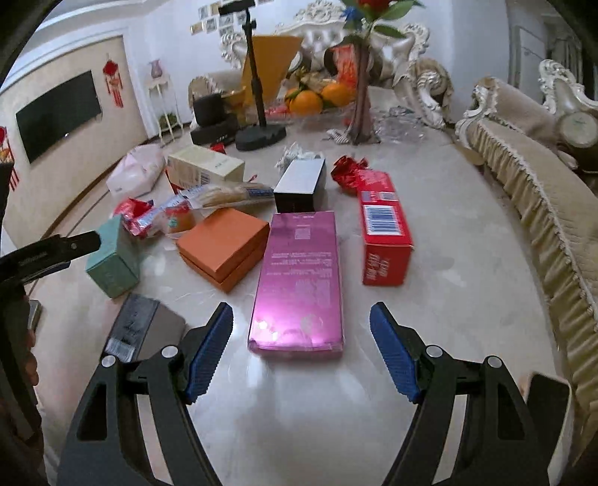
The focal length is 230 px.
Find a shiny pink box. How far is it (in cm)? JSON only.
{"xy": [299, 288], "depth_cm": 14.6}
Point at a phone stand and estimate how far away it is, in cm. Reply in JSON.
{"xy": [258, 94], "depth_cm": 39.2}
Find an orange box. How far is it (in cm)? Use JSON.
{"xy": [222, 249], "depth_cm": 18.1}
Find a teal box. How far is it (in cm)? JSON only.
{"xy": [114, 258], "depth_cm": 16.4}
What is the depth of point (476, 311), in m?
0.142
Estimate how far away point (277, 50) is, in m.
0.515
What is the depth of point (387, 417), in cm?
10.3
